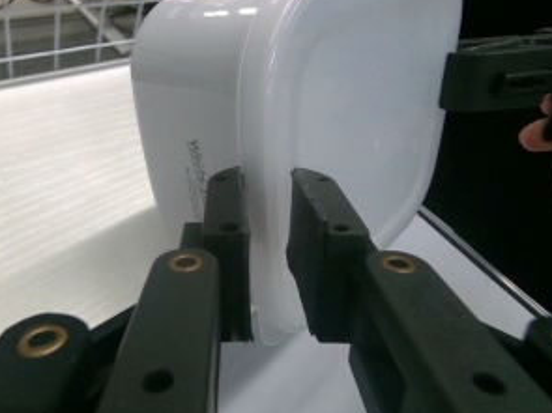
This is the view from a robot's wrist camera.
* **the surface at x=277, y=32 distance to camera (cm):** 10.8
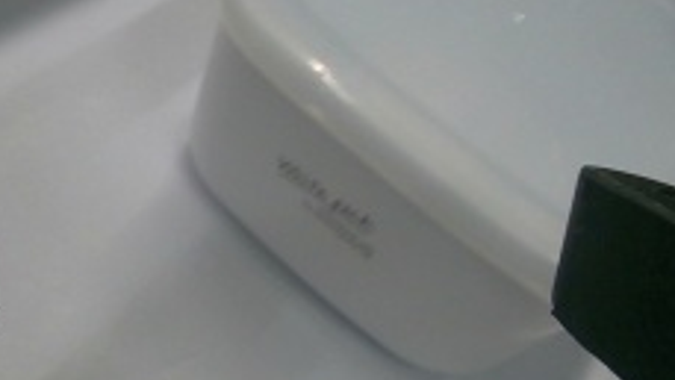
* **the surface at x=414, y=334 distance to camera (cm):** 16.2
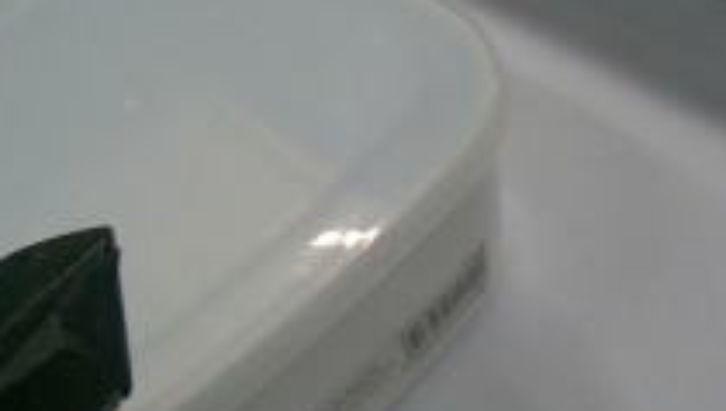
* **the surface at x=554, y=236 distance to camera (cm):** 18.6
